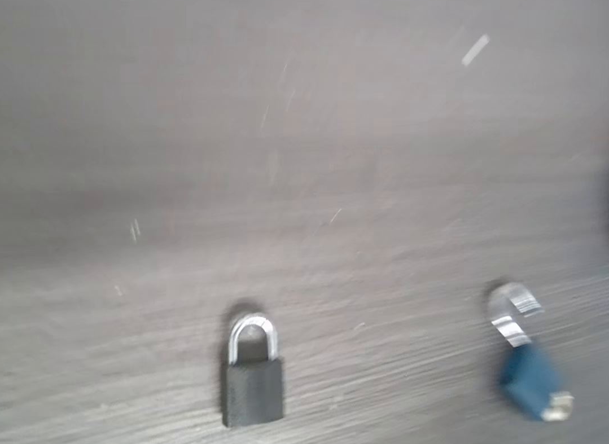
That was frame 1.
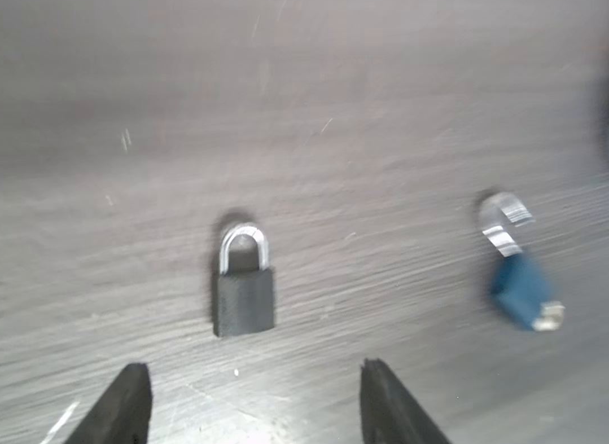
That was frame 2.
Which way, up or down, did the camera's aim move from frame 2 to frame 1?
Up
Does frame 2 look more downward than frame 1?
Yes
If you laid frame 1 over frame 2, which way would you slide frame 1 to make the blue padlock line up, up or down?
Up
